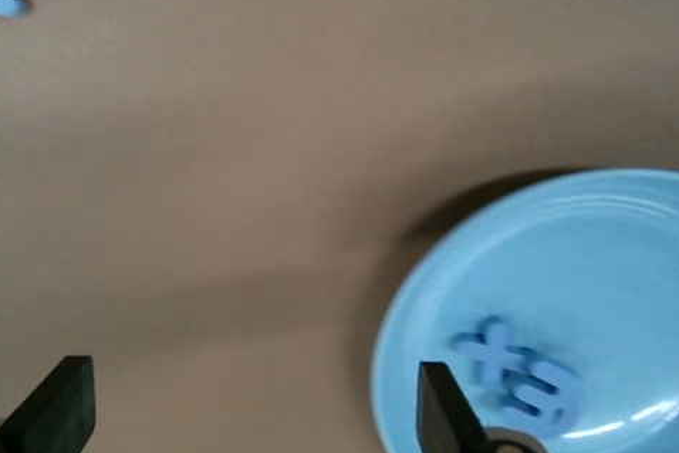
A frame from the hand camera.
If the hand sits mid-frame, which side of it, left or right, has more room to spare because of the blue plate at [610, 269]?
Left

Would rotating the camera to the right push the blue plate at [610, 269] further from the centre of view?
No

